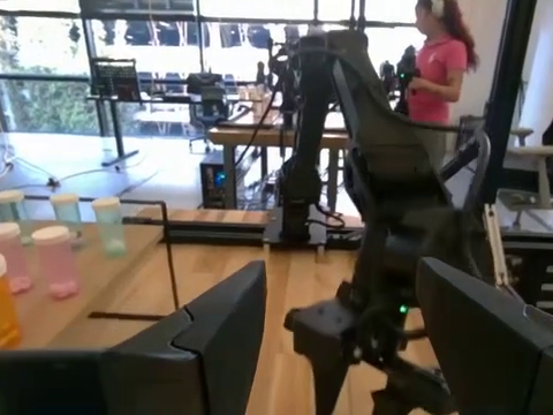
the person at [440, 69] distance from viewpoint - 1.838 m
depth of the spot at [462, 310] - 0.076 m
the spot at [423, 362] vs the spot at [480, 374] farther - the spot at [423, 362]
